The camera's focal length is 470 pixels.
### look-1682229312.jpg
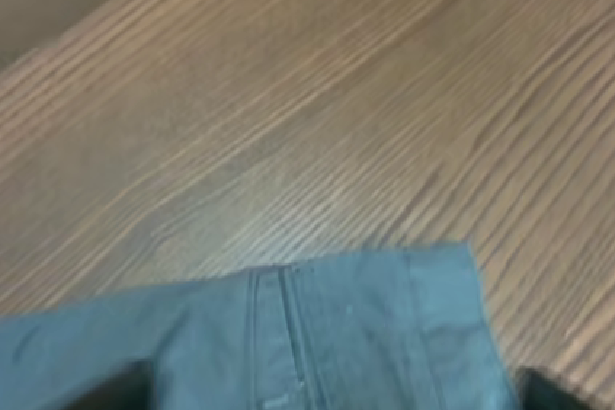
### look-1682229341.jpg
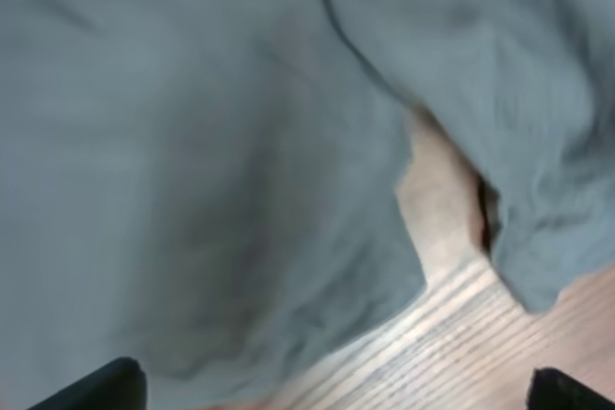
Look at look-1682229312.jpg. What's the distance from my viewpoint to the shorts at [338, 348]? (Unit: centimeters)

Maybe 25.9 cm.

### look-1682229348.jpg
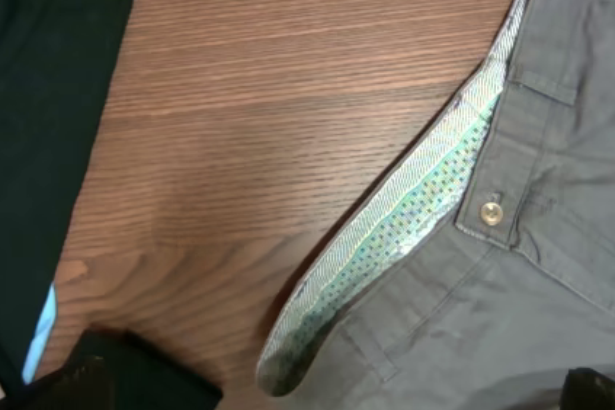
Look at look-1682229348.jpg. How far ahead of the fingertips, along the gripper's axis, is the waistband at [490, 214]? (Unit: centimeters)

It's 21.9 cm.

